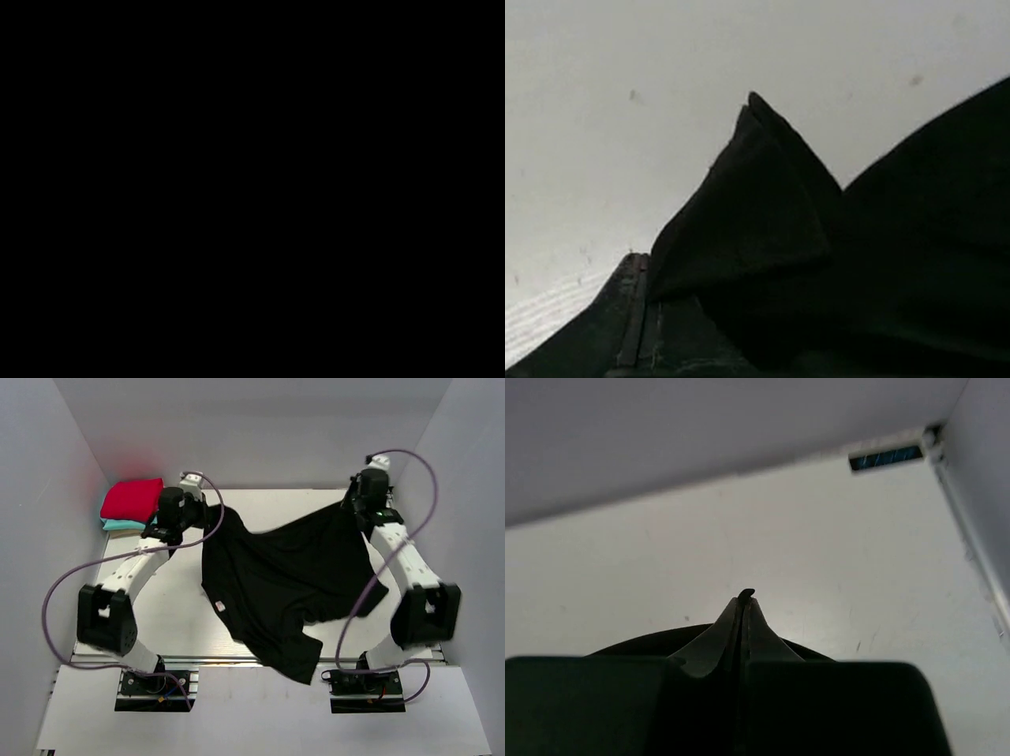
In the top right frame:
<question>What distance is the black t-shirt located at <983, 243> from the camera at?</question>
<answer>0.358 m</answer>
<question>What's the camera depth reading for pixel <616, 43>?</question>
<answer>0.421 m</answer>
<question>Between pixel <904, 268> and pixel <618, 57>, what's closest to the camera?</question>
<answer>Pixel <904, 268></answer>
